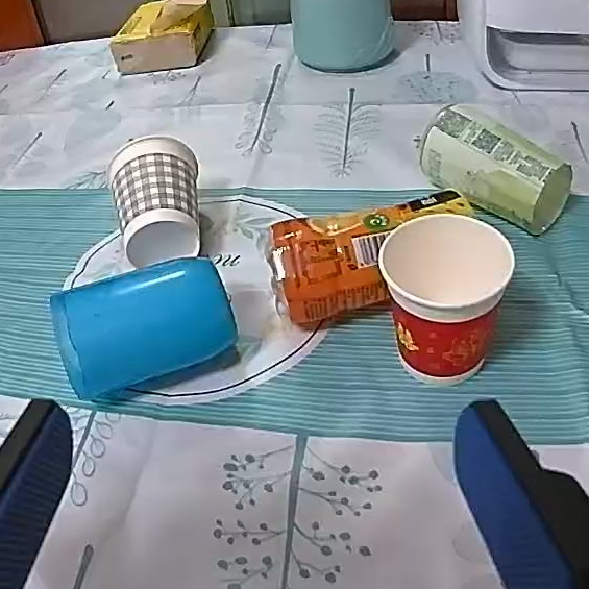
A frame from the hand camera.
Which direction, right or left, would the red paper cup at (x=448, y=266) need to go to end up on the other side of the blue cup at (x=136, y=327) as seen by the camera?
left
Would the blue cup at (x=136, y=327) get closer to the centre if the camera's view shifted right?
no
If someone named the wrong side of the orange packet at (x=326, y=275) for the red paper cup at (x=448, y=266) from the camera's view, which side would the error say: right or left?
left
